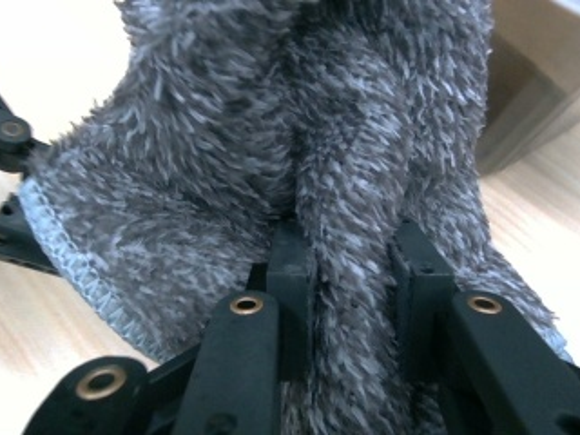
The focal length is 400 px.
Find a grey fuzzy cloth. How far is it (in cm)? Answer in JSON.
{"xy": [241, 158], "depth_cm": 8.2}
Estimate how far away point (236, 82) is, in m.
0.076
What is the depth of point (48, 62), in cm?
26.4
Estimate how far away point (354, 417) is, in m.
0.073
